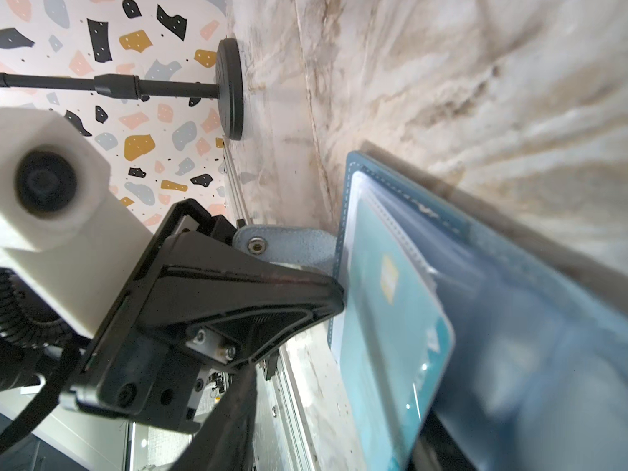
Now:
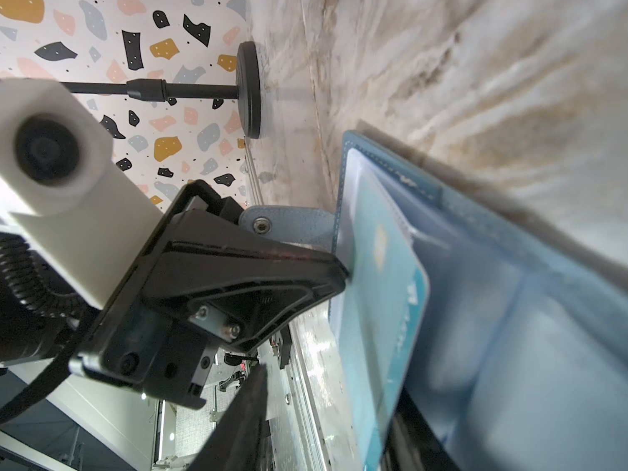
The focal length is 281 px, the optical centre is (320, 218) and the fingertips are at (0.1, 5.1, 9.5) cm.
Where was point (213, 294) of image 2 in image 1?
[213, 319]
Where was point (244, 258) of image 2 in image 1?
[244, 282]
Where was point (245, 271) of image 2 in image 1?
[246, 296]
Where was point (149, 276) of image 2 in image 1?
[145, 303]
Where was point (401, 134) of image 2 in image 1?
[420, 163]
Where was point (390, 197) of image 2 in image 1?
[404, 231]
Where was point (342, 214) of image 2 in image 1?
[345, 236]
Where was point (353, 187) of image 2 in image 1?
[357, 208]
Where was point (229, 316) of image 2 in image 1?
[224, 338]
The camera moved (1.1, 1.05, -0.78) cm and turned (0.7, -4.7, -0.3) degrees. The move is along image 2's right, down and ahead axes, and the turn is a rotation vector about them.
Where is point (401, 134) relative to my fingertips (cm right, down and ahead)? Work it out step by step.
Same point in image 1: (420, 163)
Lens distortion: small
Without the rotation = (420, 163) rotated by (-0.7, 4.7, 0.3) degrees = (447, 165)
Disparity in x = 447 - 401 = 46 px
Pixels from centre = 447 - 320 = 127 px
Depth = (focal length * move right - pixels from centre * move ahead) / disparity = (281 * 1.1 - 127 * (-0.78)) / 46 = (309.1 - (-99.06)) / 46 = 408.16 / 46 = 8.9 cm
Right of the camera ≈ 2.5 cm
Down from the camera ≈ -2.5 cm
From the fingertips = (right, down, depth) - fingertips = (2.5, -2.5, 8.9) - (0.1, 5.1, 9.5) = (2.4, -7.6, -0.6) cm
Between the fingers? no
